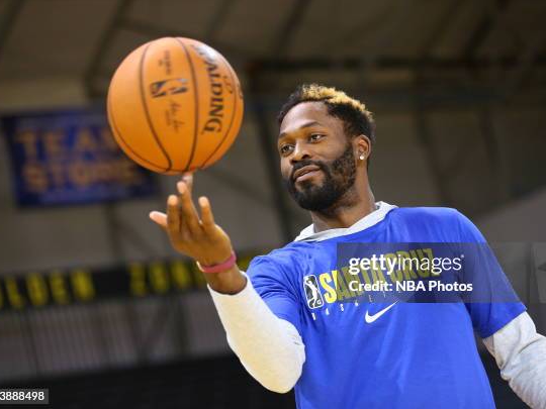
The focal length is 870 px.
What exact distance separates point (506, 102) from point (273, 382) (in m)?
11.7

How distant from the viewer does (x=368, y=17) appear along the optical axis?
13.4 metres

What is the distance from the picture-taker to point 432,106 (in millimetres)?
14639

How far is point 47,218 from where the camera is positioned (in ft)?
42.2

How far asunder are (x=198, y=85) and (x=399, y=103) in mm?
11450

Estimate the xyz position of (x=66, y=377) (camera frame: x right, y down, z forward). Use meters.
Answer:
(-2.49, 2.08, 10.46)

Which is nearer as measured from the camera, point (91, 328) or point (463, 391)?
point (463, 391)

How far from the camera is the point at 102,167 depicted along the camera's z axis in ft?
40.0

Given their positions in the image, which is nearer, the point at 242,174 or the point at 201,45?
the point at 201,45

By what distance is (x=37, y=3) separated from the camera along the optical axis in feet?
38.7

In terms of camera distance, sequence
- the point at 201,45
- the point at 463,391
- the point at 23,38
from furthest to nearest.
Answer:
the point at 23,38 > the point at 201,45 > the point at 463,391

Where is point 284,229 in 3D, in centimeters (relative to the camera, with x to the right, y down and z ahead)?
(19, 41, 1401)

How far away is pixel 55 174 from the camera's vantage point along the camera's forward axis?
1207 cm

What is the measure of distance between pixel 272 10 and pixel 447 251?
36.4 feet

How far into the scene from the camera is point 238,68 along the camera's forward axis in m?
13.9

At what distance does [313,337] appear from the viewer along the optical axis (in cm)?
226

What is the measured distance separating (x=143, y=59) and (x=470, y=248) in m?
1.09

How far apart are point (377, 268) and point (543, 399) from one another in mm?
547

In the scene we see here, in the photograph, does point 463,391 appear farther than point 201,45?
No

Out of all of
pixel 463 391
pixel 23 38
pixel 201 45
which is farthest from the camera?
pixel 23 38

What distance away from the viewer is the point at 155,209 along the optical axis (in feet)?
43.6

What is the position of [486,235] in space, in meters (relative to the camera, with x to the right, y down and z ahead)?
(3.16, 0.46, 12.79)

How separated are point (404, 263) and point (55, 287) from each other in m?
8.73
